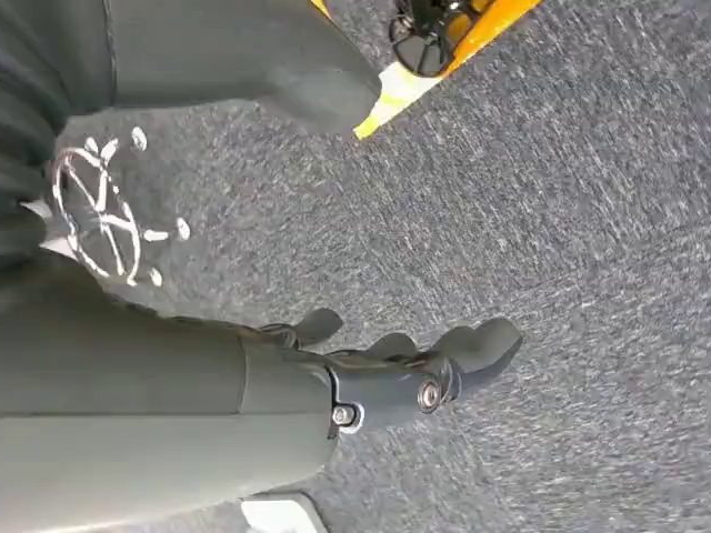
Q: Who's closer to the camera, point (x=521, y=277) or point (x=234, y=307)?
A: Point (x=521, y=277)
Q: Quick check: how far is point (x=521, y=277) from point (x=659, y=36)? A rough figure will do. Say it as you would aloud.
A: Thirty-four centimetres
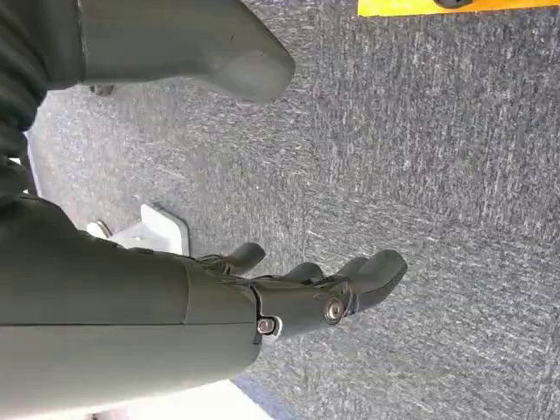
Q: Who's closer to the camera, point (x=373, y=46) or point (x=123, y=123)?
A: Point (x=373, y=46)
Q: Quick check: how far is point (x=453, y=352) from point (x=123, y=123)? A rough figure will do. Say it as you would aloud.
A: One hundred thirty-seven centimetres
